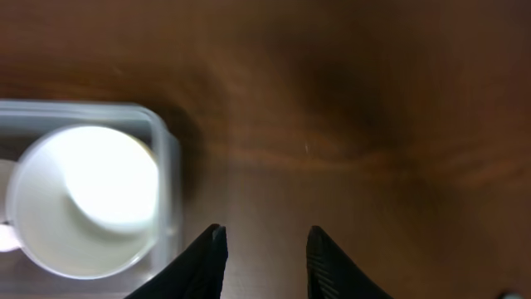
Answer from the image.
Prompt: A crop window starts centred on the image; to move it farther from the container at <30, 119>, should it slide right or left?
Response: right

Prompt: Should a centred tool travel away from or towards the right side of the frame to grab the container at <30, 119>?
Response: away from

